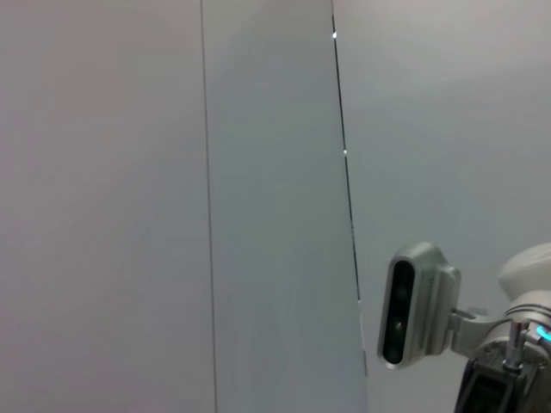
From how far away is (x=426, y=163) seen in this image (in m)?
0.903

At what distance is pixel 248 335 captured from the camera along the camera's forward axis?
66.4 centimetres

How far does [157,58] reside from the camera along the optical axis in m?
0.606

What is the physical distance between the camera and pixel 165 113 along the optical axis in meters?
0.601

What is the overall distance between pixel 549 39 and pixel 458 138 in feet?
0.644

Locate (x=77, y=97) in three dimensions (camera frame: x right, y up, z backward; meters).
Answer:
(-0.183, 0.106, -0.505)

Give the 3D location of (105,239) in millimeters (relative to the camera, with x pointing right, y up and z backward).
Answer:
(-158, -30, -506)

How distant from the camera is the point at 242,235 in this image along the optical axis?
0.686 meters

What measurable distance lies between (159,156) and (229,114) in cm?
15.4

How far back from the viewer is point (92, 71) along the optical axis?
20.62 inches

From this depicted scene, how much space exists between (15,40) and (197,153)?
0.774 feet

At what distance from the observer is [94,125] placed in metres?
0.516

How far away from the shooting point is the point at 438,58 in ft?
2.968

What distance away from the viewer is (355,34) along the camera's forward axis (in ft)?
3.292

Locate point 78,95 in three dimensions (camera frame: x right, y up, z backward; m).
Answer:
(-0.183, 0.108, -0.506)

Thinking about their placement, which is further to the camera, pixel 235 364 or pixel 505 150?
pixel 505 150

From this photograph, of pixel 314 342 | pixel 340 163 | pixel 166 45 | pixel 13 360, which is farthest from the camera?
pixel 340 163

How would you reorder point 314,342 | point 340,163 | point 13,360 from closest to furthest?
point 13,360 < point 314,342 < point 340,163

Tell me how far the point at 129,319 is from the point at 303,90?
1.698 feet

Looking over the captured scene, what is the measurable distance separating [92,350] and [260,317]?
0.261 meters

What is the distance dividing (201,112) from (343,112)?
0.425m

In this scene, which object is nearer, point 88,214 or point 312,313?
point 88,214

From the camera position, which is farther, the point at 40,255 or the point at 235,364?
the point at 235,364
